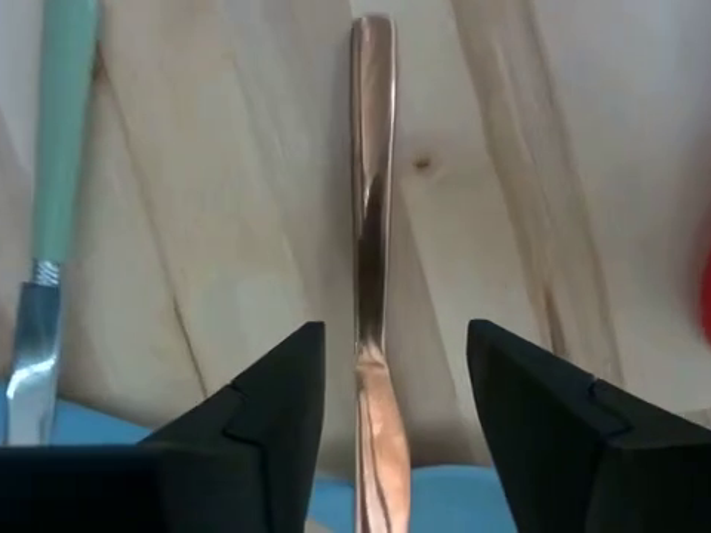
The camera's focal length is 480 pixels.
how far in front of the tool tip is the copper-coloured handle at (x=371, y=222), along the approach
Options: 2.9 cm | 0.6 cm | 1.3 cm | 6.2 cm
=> 6.2 cm
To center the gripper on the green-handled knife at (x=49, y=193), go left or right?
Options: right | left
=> left
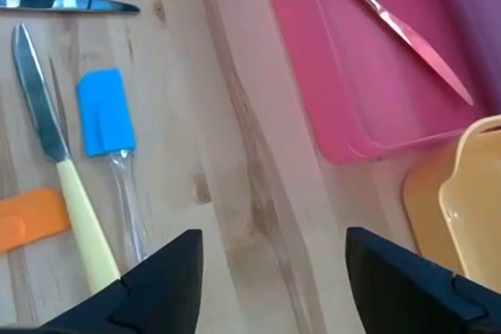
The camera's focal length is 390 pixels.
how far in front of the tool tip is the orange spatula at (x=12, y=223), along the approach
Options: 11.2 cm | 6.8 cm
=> 11.2 cm
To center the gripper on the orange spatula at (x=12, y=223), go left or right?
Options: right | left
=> left
